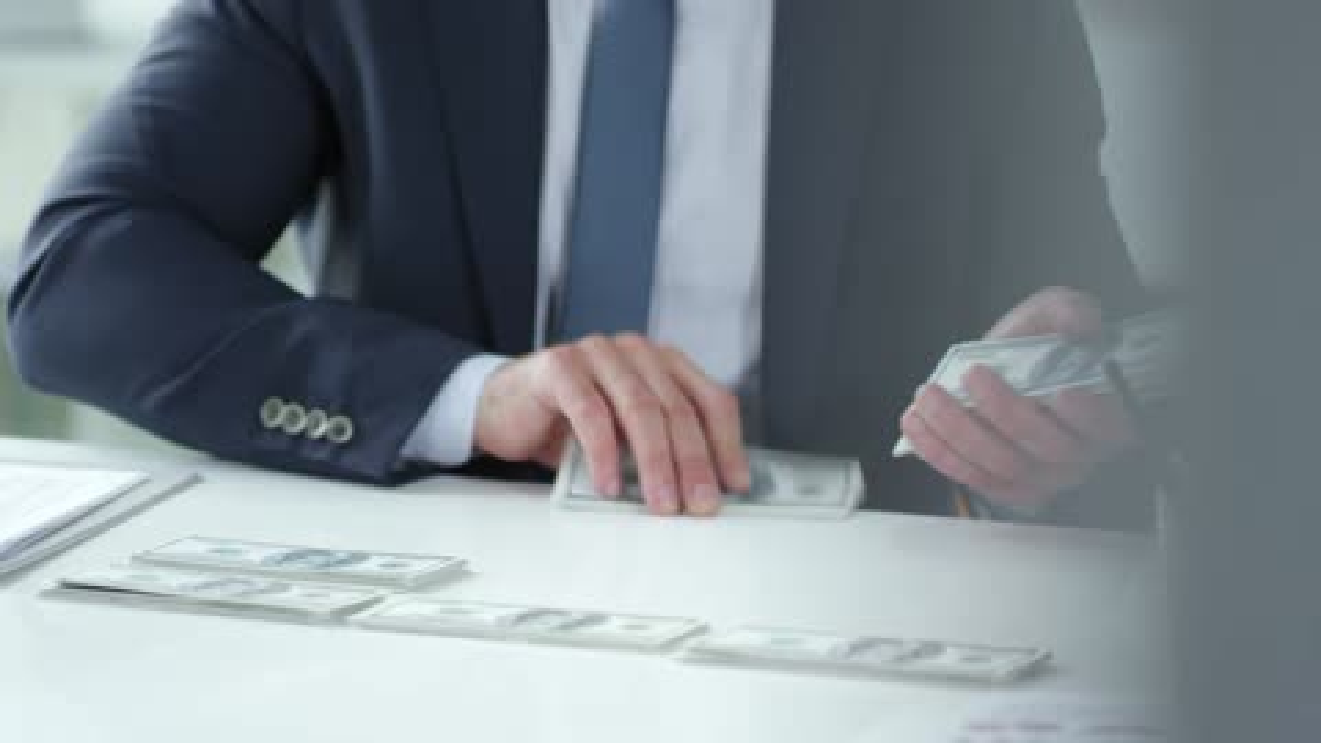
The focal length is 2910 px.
how far is the shirt cuff located at (452, 416) from the banknote on table located at (865, 656) in real life
Measure in centimeters. A rough figure will do.
Looks like 49 cm.

how long is the banknote on table located at (865, 656)
Measure in centimeters. A rough figure will do.
Somewhere around 15 cm.

